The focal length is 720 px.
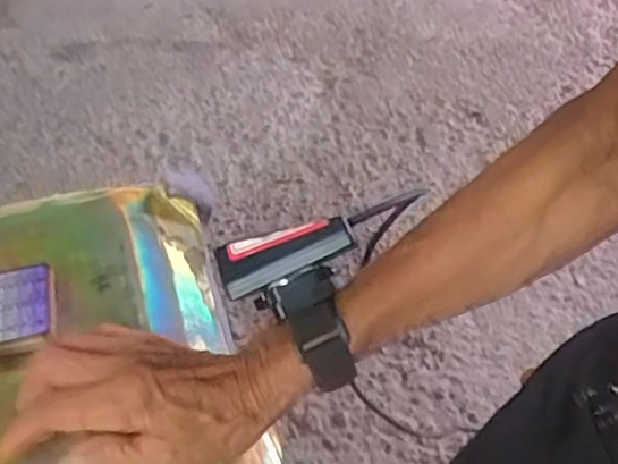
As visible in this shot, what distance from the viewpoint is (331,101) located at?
143.9 cm

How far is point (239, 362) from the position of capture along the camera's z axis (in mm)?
366

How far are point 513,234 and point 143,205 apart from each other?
0.845 feet

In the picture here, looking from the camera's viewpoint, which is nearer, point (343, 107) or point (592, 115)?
point (592, 115)

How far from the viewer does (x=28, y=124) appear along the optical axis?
1418 mm

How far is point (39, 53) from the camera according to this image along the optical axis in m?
1.567

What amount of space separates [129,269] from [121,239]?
0.027m

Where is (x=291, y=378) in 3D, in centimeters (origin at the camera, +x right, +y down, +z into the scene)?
(-0.9, 7.3, 35.9)

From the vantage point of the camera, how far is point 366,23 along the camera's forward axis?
1.646 m

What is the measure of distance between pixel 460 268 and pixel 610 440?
0.109m

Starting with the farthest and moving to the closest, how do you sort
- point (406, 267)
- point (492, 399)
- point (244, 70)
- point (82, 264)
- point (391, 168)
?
point (244, 70)
point (391, 168)
point (492, 399)
point (82, 264)
point (406, 267)

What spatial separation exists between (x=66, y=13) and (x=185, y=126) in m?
0.538

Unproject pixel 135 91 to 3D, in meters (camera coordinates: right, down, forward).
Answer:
(-0.362, -0.294, 1.489)

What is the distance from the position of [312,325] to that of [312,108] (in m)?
1.106

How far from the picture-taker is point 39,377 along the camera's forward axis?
13.79 inches

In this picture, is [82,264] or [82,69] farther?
[82,69]

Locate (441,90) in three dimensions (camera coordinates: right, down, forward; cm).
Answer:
(26.6, -28.4, 144.5)

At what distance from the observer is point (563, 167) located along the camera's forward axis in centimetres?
33.9

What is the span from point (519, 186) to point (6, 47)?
1495 mm

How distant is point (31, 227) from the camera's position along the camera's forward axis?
1.541ft

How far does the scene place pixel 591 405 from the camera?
368mm

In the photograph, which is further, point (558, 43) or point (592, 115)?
point (558, 43)

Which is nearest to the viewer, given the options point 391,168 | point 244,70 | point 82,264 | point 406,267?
point 406,267
